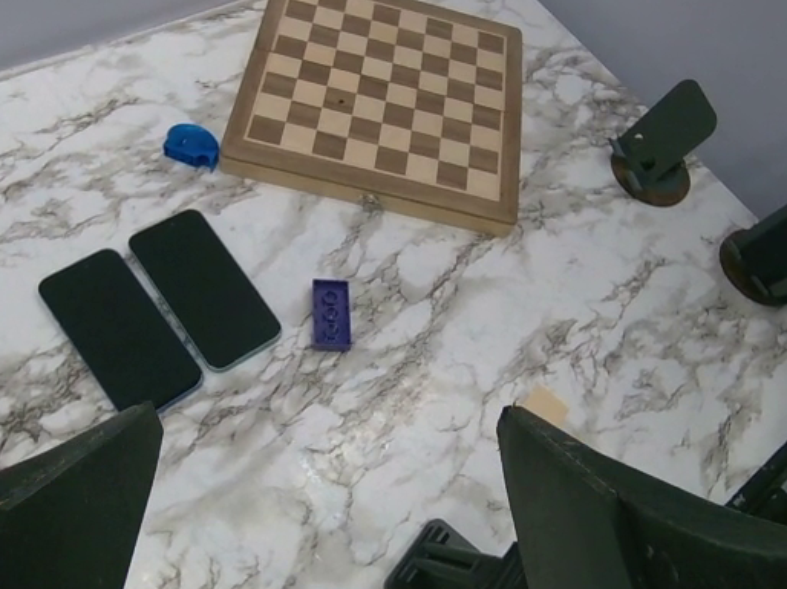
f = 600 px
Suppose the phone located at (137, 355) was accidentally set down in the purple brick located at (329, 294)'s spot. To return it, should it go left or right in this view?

left

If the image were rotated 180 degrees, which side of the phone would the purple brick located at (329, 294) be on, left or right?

left

